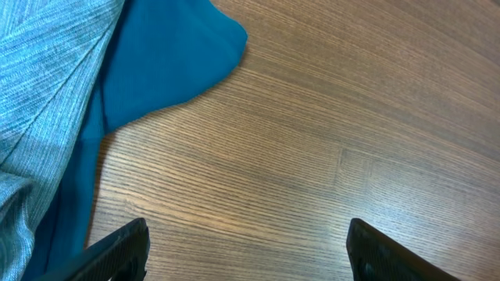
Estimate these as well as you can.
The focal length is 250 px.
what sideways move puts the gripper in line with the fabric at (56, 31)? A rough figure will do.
left 4 inches
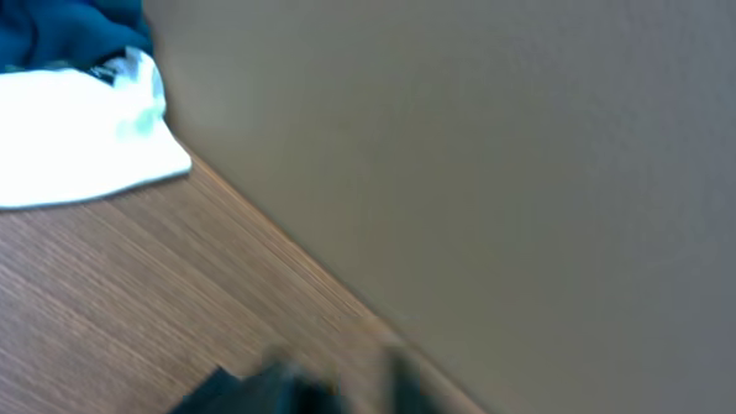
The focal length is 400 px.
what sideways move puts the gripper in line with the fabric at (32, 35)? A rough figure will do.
left 7 inches
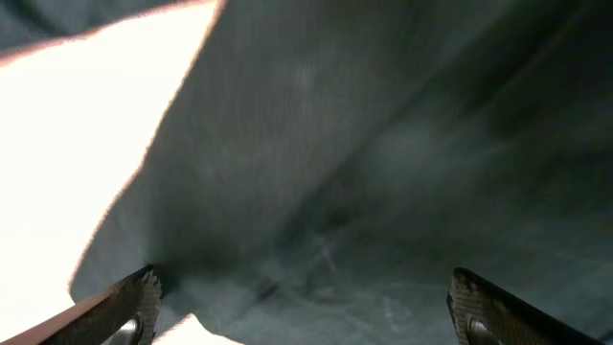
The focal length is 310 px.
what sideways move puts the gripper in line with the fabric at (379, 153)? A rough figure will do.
right 1 inch
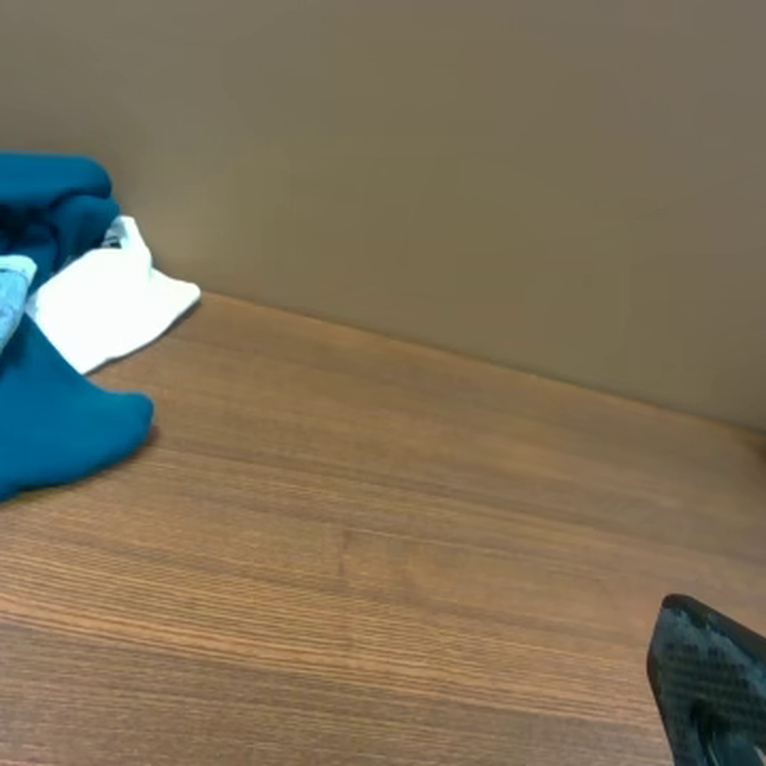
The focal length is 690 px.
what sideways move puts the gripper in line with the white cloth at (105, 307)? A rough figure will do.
left 6 inches
